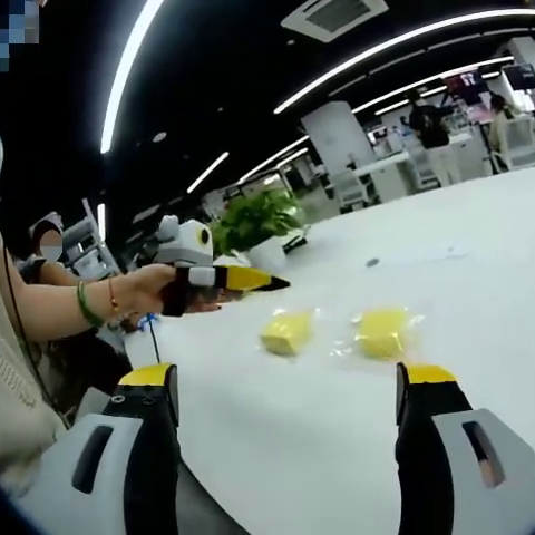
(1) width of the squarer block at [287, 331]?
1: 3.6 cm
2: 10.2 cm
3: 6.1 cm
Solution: 2
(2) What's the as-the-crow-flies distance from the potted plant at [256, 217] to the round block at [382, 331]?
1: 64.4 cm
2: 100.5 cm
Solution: 1
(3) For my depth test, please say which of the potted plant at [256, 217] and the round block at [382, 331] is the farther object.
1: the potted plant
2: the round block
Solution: 1
